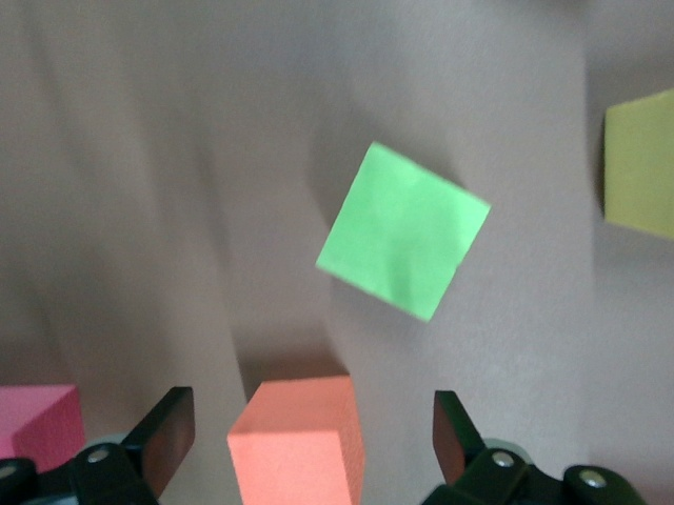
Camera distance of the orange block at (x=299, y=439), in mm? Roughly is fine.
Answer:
211 millimetres
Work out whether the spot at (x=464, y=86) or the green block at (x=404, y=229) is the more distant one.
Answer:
the spot at (x=464, y=86)
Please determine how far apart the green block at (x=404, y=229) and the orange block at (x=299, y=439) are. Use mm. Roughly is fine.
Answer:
122 millimetres
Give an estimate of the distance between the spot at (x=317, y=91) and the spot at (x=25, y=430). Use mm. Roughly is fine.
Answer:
275 millimetres
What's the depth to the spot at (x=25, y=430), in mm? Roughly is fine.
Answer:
254 millimetres
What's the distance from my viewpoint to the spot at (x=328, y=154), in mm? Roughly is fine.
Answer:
238 millimetres
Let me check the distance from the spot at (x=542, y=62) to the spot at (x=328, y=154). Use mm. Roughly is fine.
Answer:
124 millimetres
